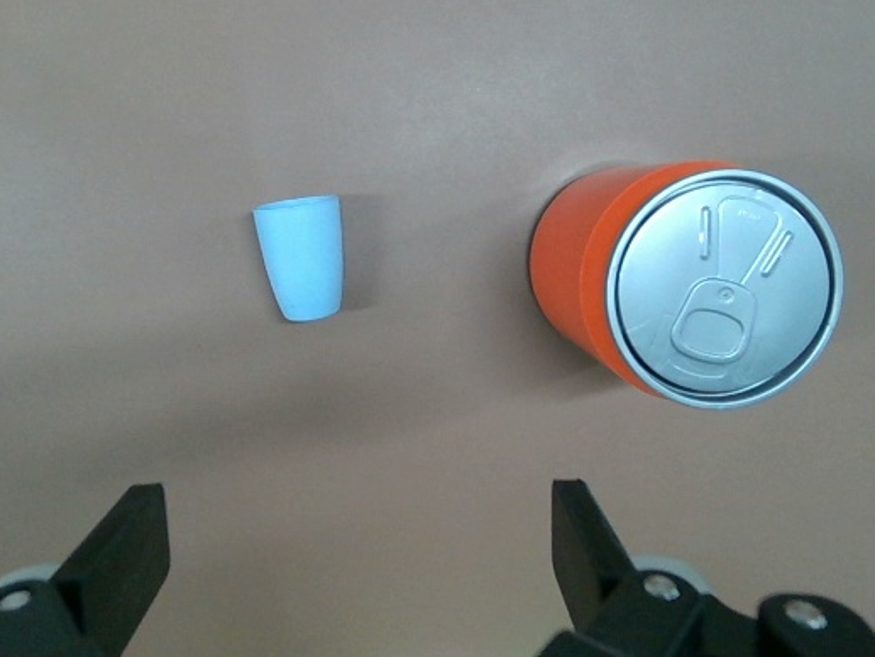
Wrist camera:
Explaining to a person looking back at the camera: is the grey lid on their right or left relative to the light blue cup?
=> left
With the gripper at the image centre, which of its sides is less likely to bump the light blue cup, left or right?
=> right
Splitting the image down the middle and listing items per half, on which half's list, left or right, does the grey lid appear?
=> right
